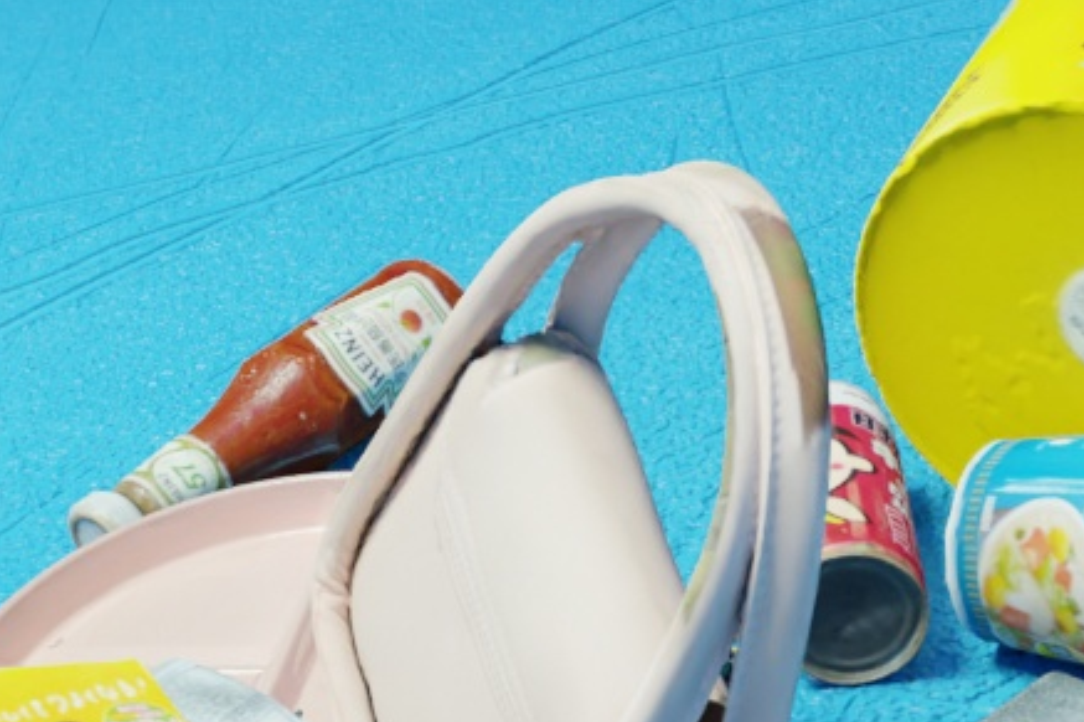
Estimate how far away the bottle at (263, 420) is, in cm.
93.4
